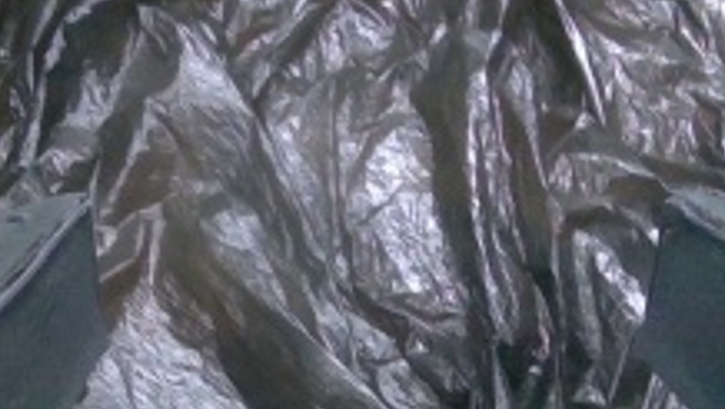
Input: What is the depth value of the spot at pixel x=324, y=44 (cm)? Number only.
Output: 17.6
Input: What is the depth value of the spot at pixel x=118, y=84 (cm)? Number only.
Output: 16.7
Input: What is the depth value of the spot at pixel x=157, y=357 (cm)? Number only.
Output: 13.7
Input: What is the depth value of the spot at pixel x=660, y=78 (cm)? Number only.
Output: 17.7
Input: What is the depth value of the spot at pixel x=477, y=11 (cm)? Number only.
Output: 18.3
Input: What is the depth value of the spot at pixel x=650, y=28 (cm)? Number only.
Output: 18.4
